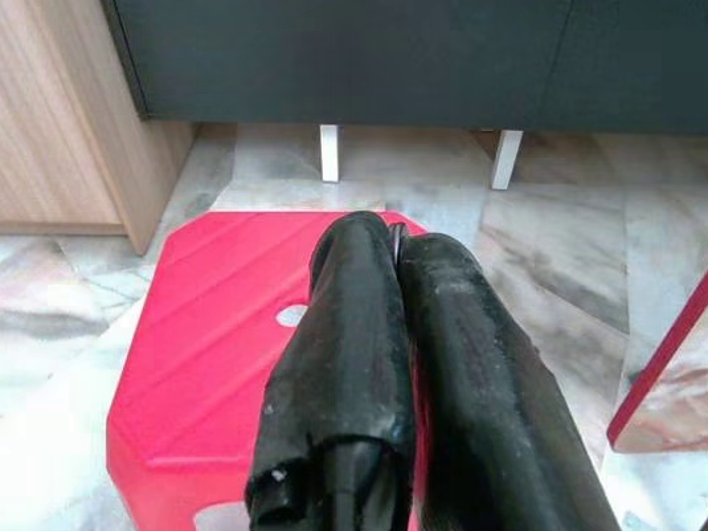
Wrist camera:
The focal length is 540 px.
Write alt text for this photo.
A black gripper reaches over a pinkish-red plastic stool on a marble-patterned floor, near a dark cabinet with white legs.

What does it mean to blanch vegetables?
Boil briefly, then cool in ice water

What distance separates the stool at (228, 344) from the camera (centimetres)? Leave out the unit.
42.0

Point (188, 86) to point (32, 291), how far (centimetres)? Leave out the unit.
49.6

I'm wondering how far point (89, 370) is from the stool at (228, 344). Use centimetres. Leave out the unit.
62.3

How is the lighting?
The scene is brightly lit, with the floor at the left looking washed out.

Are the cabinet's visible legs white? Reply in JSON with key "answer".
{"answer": "yes"}

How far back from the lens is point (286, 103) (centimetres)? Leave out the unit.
101.1

